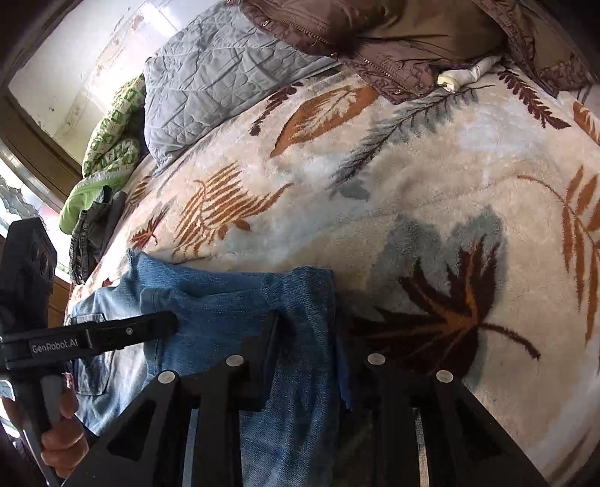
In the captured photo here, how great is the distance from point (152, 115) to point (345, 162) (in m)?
0.470

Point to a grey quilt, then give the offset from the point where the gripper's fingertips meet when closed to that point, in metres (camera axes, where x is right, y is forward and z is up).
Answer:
(225,79), offset (-0.133, 0.157, 0.336)

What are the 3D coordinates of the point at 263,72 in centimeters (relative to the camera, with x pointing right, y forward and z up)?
(-6.5, 27.8, 29.4)

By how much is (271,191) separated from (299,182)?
0.028m

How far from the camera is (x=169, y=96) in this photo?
1.056 ft

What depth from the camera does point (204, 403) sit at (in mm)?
55

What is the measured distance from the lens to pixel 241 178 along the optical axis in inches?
9.53

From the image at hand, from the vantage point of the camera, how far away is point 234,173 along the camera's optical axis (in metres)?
0.257

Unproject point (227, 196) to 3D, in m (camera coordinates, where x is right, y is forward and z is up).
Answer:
(-0.082, 0.234, 0.065)

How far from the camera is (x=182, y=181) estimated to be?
0.326 meters

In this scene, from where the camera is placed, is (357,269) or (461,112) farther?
(461,112)

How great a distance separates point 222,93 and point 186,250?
0.301 m

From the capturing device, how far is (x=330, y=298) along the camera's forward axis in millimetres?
109

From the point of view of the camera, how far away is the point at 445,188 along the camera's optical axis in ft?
0.413

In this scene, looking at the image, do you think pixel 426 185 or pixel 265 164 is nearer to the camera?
pixel 426 185

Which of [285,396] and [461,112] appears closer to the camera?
[285,396]

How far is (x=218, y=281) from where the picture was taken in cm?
14.5

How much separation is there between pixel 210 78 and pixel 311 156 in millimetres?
281
